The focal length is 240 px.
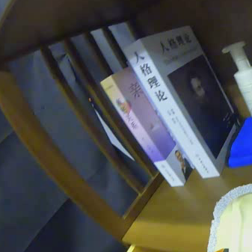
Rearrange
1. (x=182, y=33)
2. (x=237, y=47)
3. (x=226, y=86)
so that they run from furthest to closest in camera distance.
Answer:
(x=226, y=86), (x=182, y=33), (x=237, y=47)

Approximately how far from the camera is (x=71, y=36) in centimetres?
43.0

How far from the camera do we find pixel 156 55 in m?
0.336

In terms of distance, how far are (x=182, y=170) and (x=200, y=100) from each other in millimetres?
140

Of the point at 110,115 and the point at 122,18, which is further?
the point at 122,18

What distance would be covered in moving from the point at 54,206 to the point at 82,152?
25.6 centimetres

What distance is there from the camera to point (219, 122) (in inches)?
15.58

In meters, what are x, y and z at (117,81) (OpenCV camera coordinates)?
(-0.017, -0.077, 0.375)

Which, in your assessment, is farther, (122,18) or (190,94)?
(122,18)

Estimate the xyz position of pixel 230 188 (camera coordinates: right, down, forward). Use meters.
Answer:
(0.145, 0.103, 0.317)

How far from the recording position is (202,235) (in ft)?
0.881

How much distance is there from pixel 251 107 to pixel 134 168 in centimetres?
24.0

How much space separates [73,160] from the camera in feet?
3.049

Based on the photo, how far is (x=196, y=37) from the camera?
1.508 feet

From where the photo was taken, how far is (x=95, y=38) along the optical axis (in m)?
0.474

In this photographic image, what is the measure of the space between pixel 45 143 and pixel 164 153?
0.192 meters

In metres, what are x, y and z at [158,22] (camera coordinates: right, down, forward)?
(0.044, -0.257, 0.499)

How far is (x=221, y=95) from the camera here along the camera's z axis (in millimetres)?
436

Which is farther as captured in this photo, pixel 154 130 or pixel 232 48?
pixel 154 130

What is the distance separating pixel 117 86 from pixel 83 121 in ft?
0.283

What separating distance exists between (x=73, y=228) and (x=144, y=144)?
25.93 inches

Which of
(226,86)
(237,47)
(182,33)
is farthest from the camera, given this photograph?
(226,86)

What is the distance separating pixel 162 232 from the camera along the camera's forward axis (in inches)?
12.78
